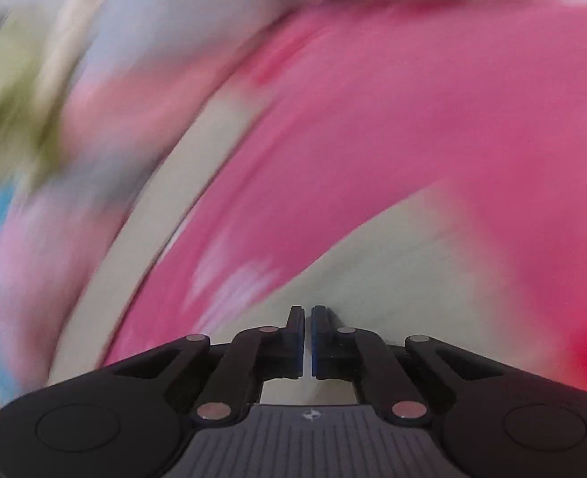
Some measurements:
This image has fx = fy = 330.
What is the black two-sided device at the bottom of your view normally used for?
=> Gripping and holding objects.
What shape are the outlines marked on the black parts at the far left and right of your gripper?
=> They are rounded ovals.
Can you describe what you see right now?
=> My black gripper is at the bottom of a blurry view of bright pink fabric with pale patches and bands, with more pale pink, grey and bluish material at the upper left.
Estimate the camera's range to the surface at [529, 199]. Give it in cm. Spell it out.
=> Fifteen centimetres
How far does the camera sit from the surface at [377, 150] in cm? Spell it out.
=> Twenty-four centimetres
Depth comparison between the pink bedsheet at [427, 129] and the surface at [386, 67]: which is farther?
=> The surface at [386, 67]
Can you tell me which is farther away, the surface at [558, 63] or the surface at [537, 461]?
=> The surface at [558, 63]
